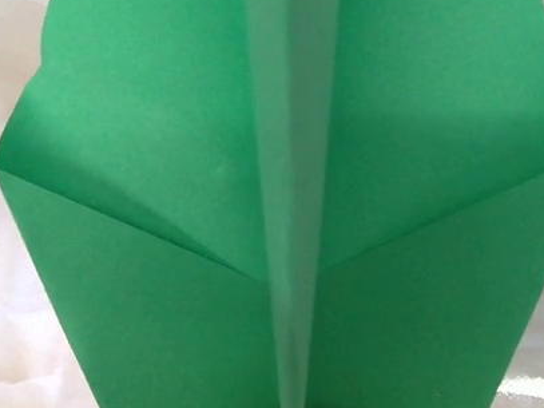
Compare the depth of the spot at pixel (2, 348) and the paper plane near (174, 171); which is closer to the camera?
the paper plane near (174, 171)
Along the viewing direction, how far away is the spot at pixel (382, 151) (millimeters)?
roughly 101 millimeters
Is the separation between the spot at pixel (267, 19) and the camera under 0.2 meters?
yes
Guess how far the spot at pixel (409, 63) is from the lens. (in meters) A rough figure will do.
roughly 0.10 meters
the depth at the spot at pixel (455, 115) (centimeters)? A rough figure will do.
roughly 10 centimeters
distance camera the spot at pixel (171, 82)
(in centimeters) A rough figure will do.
roughly 11 centimeters
